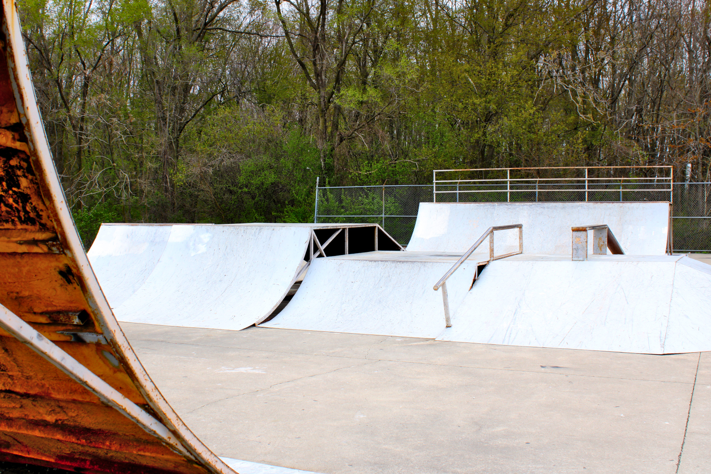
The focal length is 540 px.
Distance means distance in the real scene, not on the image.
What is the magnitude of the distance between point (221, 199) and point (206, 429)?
66.0 ft

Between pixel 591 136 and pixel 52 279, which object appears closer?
pixel 52 279

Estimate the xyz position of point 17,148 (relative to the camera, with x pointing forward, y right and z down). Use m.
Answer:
(1.81, -1.13, -0.30)

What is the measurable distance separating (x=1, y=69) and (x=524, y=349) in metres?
5.75

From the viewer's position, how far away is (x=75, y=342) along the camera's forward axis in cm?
214

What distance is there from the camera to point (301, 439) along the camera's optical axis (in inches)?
141

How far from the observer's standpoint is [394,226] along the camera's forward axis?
792 inches

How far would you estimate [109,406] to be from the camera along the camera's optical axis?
7.34ft

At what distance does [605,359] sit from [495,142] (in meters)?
18.3

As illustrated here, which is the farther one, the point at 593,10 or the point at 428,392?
the point at 593,10

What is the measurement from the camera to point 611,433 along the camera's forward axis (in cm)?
362

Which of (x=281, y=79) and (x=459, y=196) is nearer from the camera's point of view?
(x=459, y=196)

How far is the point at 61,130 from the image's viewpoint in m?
23.8

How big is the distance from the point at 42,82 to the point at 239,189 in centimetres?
908

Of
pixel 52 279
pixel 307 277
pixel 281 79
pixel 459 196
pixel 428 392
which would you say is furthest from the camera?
pixel 281 79

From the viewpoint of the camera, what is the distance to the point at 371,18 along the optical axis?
24328 millimetres

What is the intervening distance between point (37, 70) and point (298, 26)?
36.8 ft

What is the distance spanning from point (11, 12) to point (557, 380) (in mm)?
4798

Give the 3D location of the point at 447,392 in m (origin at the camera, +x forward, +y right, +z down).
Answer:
(4.64, 0.78, 1.33)

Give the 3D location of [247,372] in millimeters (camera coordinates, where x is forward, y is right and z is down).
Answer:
(5363, -1064, 1333)

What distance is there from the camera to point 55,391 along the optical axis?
241 cm

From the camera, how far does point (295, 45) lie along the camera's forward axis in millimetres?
25828

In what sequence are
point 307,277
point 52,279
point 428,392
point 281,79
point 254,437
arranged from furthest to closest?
point 281,79, point 307,277, point 428,392, point 254,437, point 52,279
